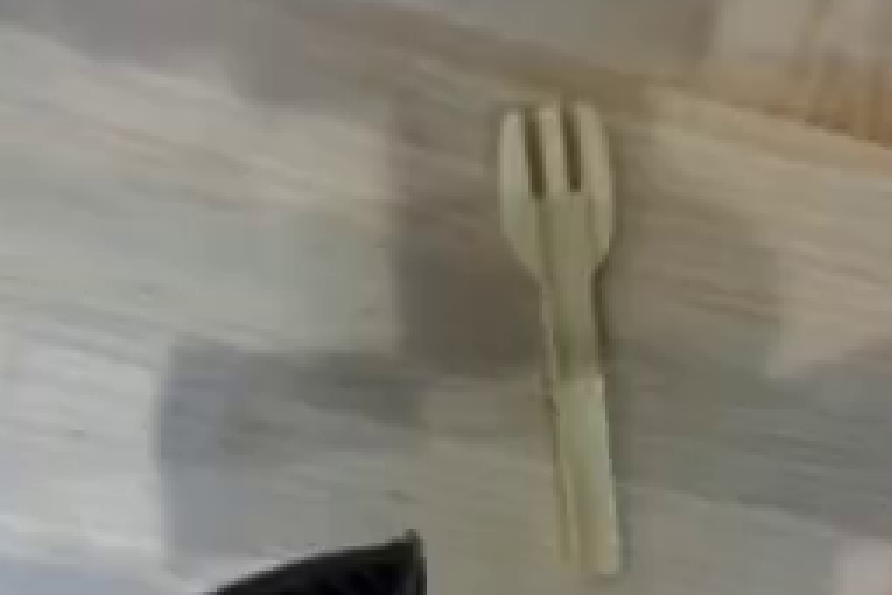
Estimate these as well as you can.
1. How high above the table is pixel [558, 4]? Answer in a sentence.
It's 0 millimeters up.
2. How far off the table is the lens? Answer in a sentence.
The camera is at 297 millimeters.
